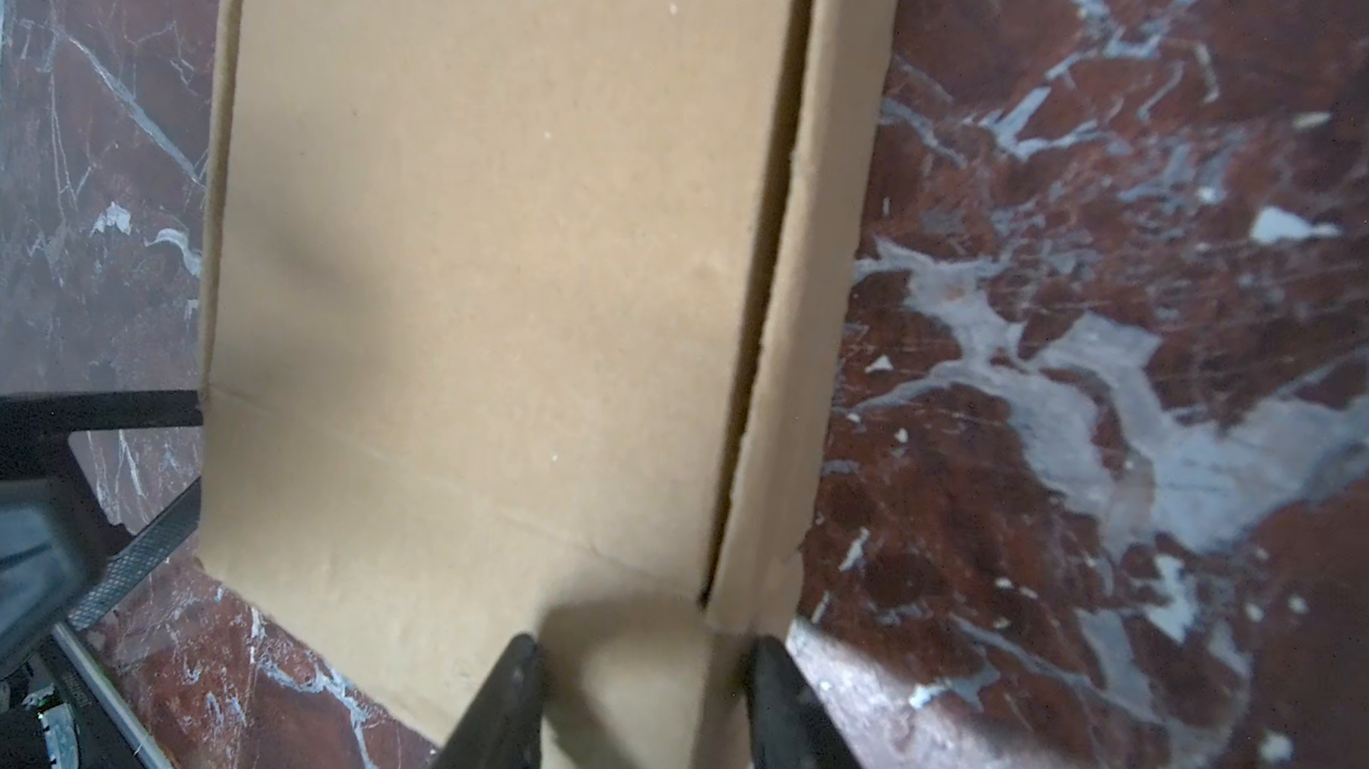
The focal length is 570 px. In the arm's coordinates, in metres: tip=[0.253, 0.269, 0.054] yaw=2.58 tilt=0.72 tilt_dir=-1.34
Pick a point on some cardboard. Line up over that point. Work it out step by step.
Cardboard: at (553, 62)
Spot straight below the gripper: (630, 661)
Error right in the picture ≈ -0.010 m
Error up in the picture ≈ 0.093 m
Picture right, in the arm's axes = (cos(yaw), sin(yaw)) = (cos(2.58), sin(2.58)) = (-0.846, 0.533)
Picture up, in the arm's axes = (-sin(yaw), cos(yaw)) = (-0.533, -0.846)
Move = error right · picture right + error up · picture up = -0.010 · (-0.846, 0.533) + 0.093 · (-0.533, -0.846) = (-0.041, -0.084) m
New position = tip + move = (0.253, 0.269) + (-0.041, -0.084) = (0.212, 0.185) m
Length of the move = √((-0.041)² + (-0.084)²) = 0.093 m
Lined up before the move (within 0.02 m)? 0.093 ≥ 0.02, so no
